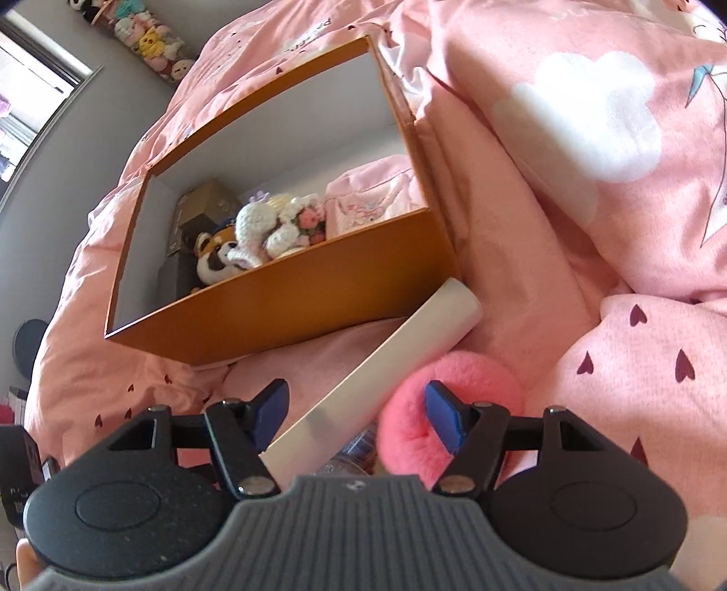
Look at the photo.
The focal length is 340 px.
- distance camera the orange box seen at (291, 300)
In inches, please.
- 8.5 in, roughly.
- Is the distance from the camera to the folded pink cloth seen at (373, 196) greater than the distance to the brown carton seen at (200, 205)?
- No
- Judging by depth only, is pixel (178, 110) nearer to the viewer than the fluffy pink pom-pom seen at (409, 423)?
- No
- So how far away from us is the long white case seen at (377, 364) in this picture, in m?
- Roughly 0.181 m.
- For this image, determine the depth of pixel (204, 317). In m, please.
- Roughly 0.225 m from the viewpoint.
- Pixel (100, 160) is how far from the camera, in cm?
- Roughly 125.4 cm.
